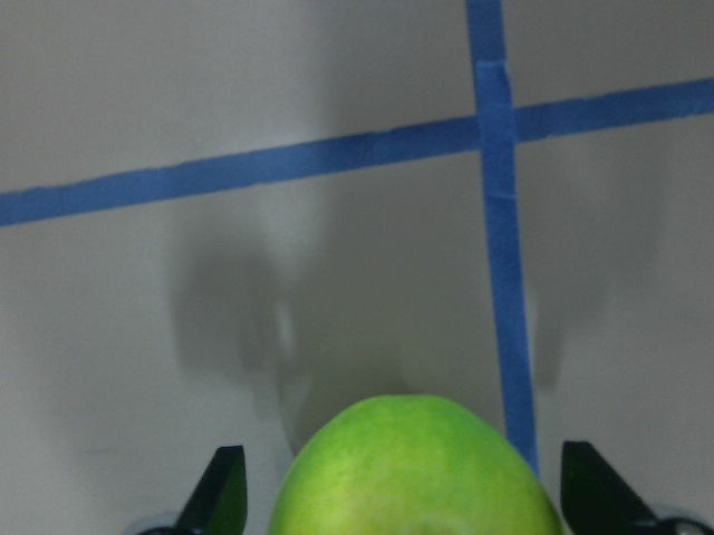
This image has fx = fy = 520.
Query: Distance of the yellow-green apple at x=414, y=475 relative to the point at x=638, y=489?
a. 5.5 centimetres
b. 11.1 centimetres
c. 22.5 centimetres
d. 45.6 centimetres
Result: b
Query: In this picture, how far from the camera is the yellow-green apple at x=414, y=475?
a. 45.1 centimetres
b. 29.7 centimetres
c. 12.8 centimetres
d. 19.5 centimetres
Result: c
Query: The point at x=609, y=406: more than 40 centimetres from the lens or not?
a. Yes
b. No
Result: b
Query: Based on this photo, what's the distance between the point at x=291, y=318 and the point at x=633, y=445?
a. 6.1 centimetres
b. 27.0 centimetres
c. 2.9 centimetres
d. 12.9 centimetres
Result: d
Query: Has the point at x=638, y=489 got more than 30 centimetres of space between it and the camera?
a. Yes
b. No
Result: b
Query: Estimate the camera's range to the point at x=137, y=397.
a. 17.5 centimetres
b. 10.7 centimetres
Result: a
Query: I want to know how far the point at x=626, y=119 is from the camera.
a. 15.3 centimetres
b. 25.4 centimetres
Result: a
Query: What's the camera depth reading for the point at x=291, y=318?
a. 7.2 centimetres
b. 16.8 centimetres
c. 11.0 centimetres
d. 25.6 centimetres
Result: b
